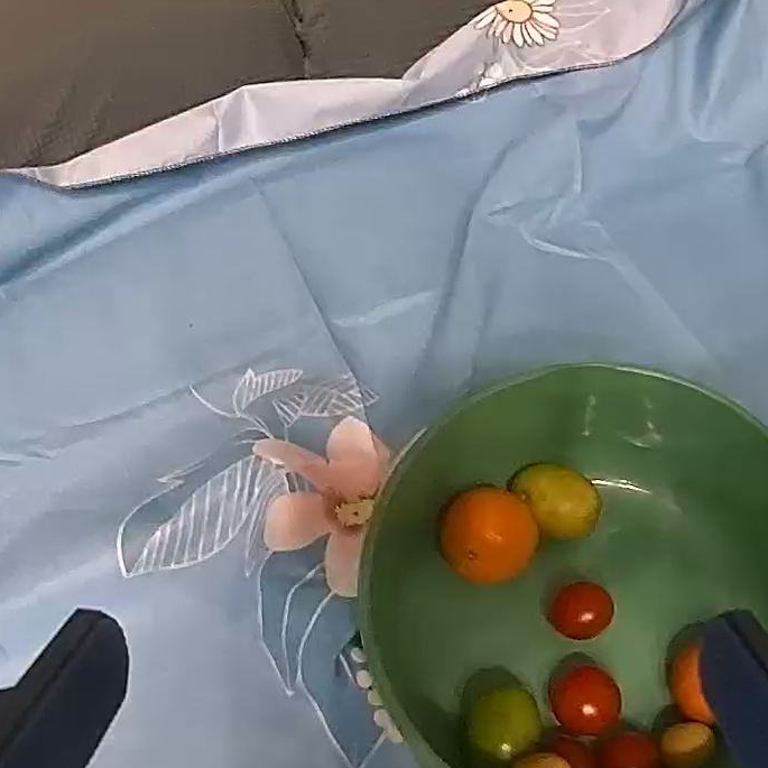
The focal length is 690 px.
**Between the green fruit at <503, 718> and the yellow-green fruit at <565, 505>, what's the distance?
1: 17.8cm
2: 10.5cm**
2

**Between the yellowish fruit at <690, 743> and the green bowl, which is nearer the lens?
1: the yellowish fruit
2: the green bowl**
1

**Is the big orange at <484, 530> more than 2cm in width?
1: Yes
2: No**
1

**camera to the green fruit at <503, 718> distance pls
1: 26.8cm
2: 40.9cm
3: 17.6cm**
1

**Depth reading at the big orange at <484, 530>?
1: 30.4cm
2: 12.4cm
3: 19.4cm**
1

